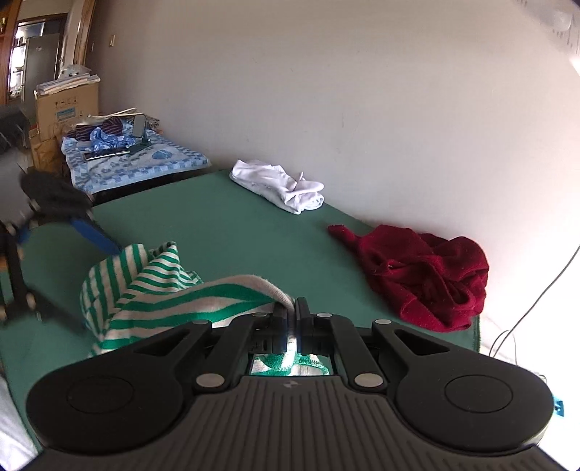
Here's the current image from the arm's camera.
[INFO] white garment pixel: (283, 184)
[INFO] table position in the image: (218, 224)
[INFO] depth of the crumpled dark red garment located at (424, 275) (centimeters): 46.2
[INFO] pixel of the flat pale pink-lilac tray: Not in the image
